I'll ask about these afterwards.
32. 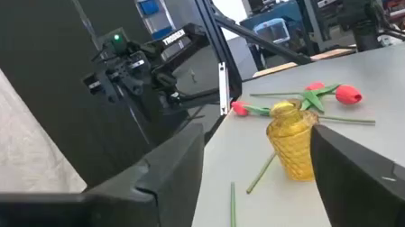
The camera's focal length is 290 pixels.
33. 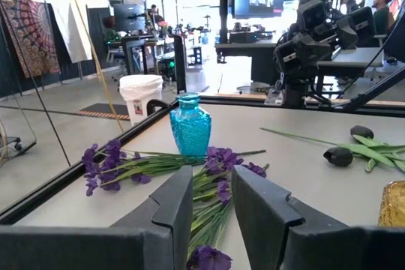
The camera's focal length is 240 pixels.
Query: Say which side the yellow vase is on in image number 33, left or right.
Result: right
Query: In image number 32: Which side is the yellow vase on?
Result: right
